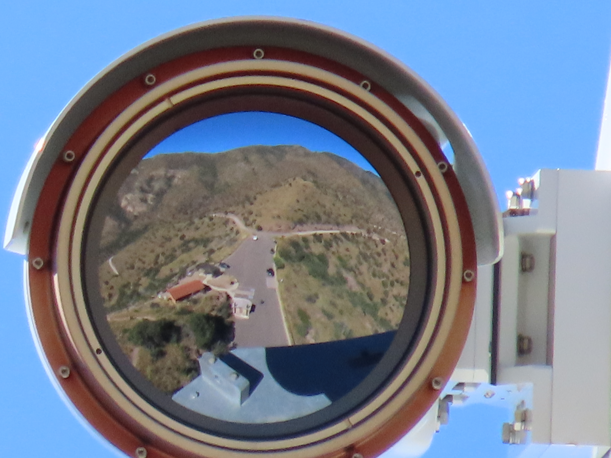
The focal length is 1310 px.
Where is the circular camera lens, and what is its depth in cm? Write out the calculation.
Pixel: (248, 273)
Edge pixels: (92, 209), (410, 336)
Apparent size = √((410 − 92)² + (336 − 209)²) = 342 px
True size ≈ 20.0 cm
Distance from the camera = focal length × true size / apparent size = 1310 × 20.0 / 342 = 76.6 cm
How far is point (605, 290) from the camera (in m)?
0.752
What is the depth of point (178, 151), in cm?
75.0
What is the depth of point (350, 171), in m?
0.759
